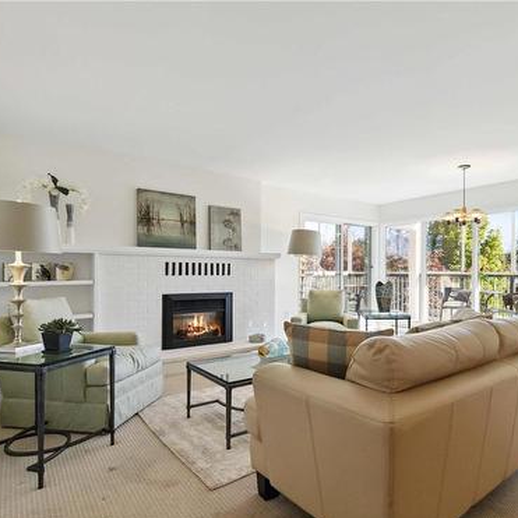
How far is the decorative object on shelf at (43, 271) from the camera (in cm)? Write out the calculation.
Edges: (31, 271), (52, 271)
True size ≈ 20.6 cm
Apparent size = 52 - 31 = 21 px
Focal length ≈ 390 px
Distance = focal length · true size / apparent size = 390 · 20.6 / 21 = 382.6 cm
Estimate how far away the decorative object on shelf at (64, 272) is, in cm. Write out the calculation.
Edges: (54, 271), (74, 271)
True size ≈ 19.5 cm
Apparent size = 74 - 54 = 20 px
Distance = focal length · true size / apparent size = 390 · 19.5 / 20 = 380.2 cm
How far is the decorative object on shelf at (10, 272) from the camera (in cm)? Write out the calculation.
Edges: (3, 266), (29, 266)
True size ≈ 23.6 cm
Apparent size = 29 - 3 = 26 px
Distance = focal length · true size / apparent size = 390 · 23.6 / 26 = 354.0 cm
